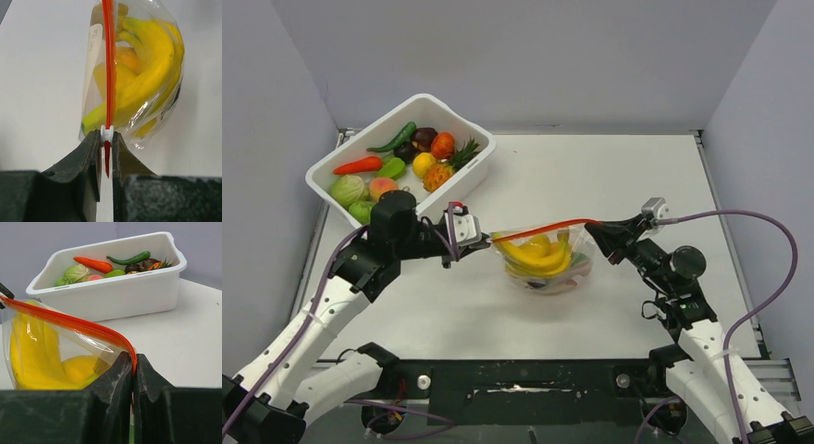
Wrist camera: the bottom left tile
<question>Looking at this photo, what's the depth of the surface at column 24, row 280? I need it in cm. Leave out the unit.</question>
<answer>76.8</answer>
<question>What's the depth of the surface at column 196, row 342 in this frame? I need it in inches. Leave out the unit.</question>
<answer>18.2</answer>
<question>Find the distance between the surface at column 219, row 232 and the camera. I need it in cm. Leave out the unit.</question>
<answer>55.6</answer>
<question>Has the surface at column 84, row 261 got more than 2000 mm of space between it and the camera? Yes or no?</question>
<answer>No</answer>
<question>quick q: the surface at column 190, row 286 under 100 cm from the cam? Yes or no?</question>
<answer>Yes</answer>
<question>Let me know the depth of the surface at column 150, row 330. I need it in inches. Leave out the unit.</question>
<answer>21.0</answer>
